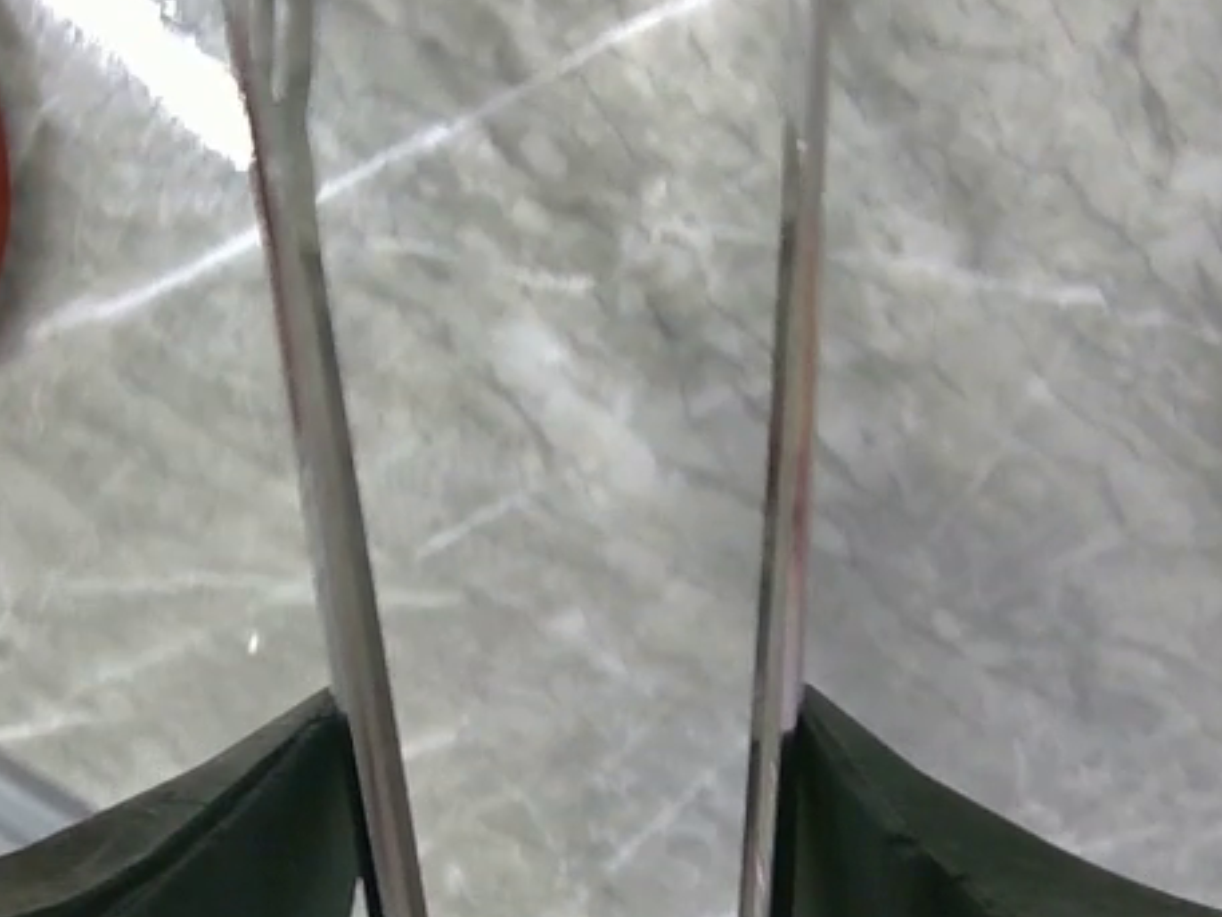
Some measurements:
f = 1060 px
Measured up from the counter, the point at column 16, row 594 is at 0.0 cm.
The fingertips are 9.6 cm off the counter.
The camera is 22.0 cm above the counter.
